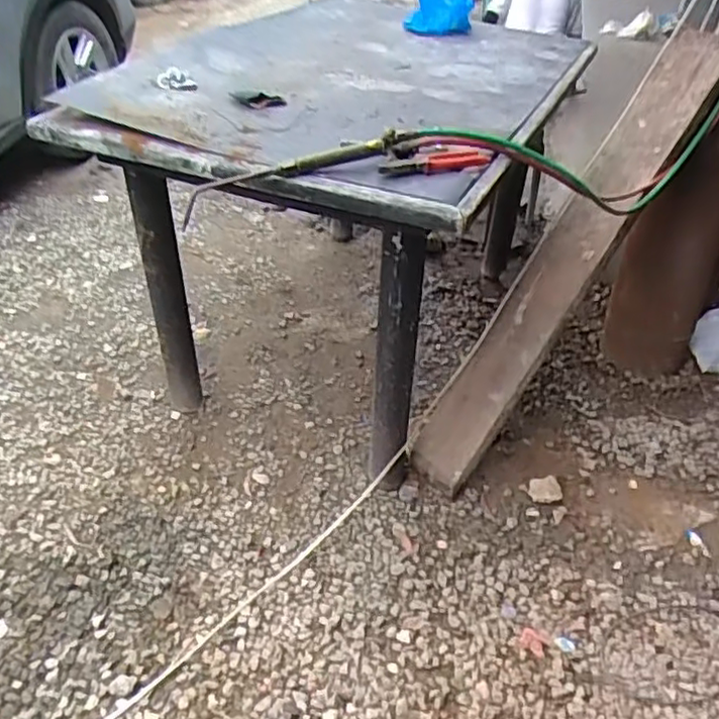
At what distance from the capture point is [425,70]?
5.250 feet

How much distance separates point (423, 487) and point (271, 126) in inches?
35.67

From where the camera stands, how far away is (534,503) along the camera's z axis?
163.5 centimetres

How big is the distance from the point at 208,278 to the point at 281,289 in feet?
0.792

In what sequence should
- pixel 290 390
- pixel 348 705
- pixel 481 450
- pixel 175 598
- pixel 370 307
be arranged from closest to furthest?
pixel 348 705 < pixel 175 598 < pixel 481 450 < pixel 290 390 < pixel 370 307

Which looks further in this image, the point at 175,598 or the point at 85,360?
the point at 85,360

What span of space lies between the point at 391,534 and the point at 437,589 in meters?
0.166

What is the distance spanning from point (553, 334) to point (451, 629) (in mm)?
685

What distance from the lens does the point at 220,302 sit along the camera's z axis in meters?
2.133

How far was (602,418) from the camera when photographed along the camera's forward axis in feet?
6.196

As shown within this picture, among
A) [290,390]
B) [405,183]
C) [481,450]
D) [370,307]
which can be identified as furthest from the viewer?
[370,307]

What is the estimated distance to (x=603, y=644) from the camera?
1365 mm

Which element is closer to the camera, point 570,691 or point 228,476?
point 570,691

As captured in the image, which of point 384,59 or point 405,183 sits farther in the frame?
point 384,59

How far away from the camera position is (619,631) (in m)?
1.391

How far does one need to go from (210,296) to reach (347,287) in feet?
1.470

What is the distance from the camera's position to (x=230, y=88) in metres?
1.393

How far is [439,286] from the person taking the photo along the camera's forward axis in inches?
90.60

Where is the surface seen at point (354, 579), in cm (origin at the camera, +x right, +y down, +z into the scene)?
(-1.0, 47.4, 145.5)

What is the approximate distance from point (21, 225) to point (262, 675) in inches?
72.77

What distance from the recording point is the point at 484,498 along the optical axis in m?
1.642

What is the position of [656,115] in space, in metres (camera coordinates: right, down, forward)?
(0.741, -0.608, 1.680)

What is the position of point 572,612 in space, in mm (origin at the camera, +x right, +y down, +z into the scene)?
(447, 532, 1418)
